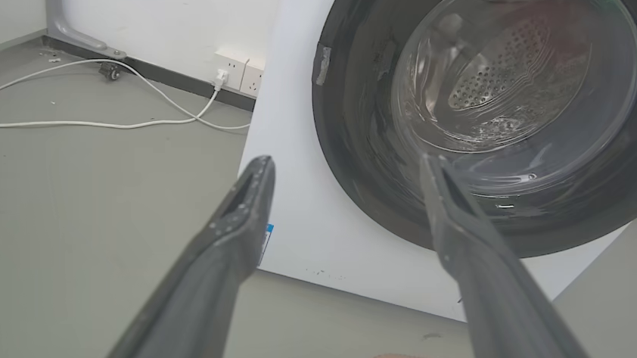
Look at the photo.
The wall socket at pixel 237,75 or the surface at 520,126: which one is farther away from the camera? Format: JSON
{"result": "wall socket at pixel 237,75"}
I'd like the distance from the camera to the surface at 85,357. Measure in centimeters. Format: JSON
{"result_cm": 56.8}
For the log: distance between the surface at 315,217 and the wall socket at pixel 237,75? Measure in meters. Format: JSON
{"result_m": 0.710}
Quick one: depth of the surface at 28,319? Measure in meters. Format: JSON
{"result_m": 0.586}
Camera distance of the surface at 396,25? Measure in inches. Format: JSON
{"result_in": 16.0}
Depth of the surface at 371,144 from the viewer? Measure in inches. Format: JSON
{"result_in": 19.5}
